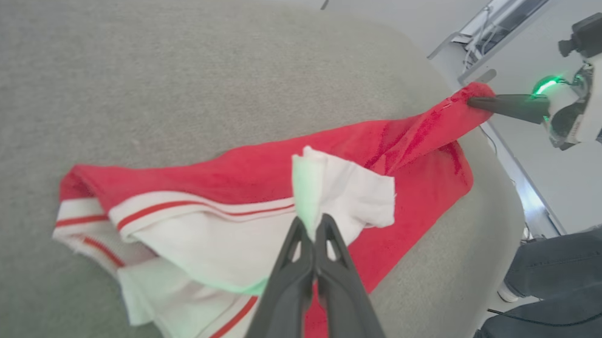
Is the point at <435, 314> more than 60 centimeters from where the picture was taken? No
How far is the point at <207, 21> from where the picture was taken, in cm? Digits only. 31.2
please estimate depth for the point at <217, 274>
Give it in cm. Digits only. 15.8
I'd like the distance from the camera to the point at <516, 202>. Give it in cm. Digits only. 50.0
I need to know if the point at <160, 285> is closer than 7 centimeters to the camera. No
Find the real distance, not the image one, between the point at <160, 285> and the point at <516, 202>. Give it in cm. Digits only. 57.8
